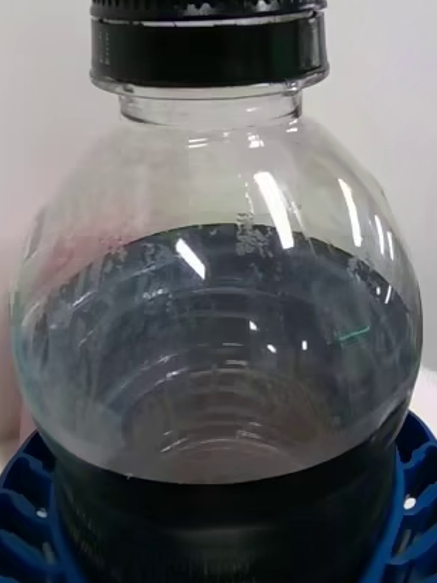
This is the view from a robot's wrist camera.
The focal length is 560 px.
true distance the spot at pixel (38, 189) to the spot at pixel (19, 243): 51 mm.
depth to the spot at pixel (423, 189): 956 mm.
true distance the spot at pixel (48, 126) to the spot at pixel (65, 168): 42 mm.
